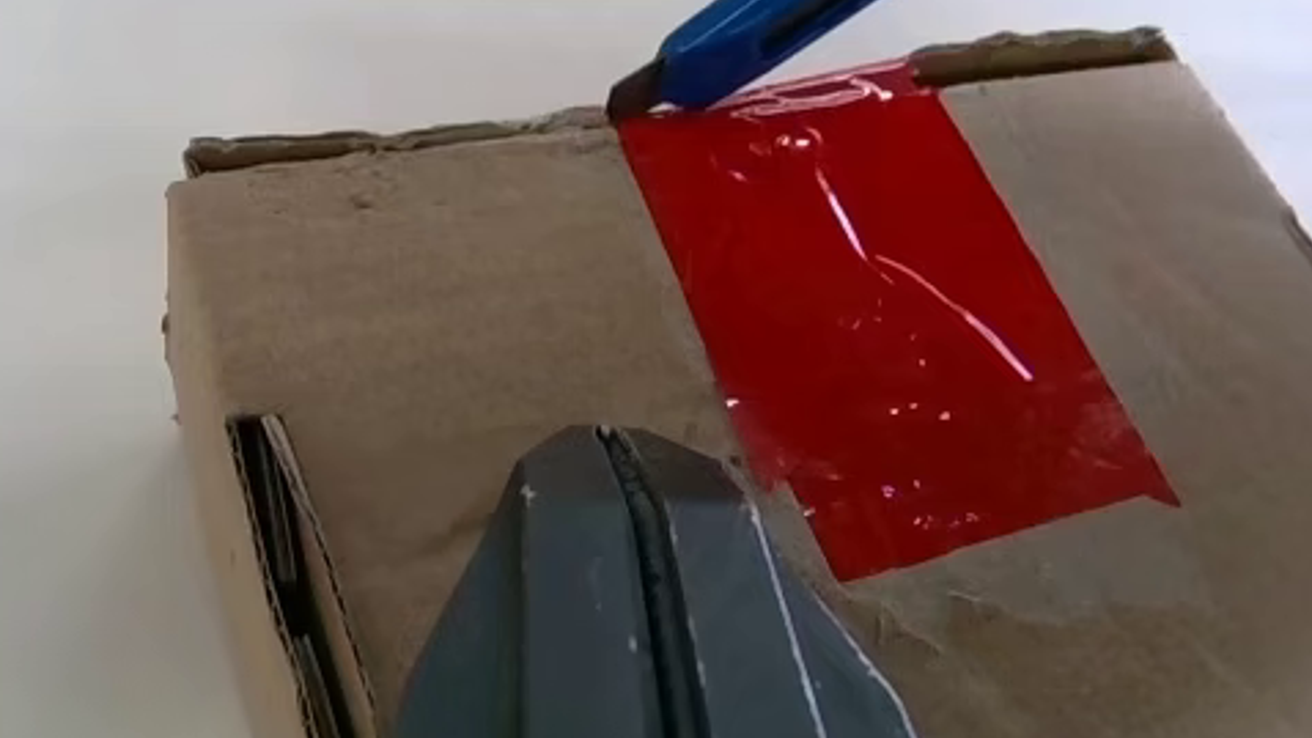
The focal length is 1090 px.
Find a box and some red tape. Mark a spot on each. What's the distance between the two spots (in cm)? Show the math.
Box: pixel (1129, 588), depth ≈ 11.4 cm
Red tape: pixel (909, 379), depth ≈ 12.1 cm
Offset in the image plane ≈ 3.1 cm
Depth offset = 12.1 - 11.4 = 0.7 cm
Total distance = sqrt(offset in the image plane^2 + depth offset^2) = sqrt(3.1^2 + 0.7^2) = 3.2 cm
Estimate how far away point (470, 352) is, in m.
0.112
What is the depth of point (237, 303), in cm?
10.7
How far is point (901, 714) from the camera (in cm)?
6.2
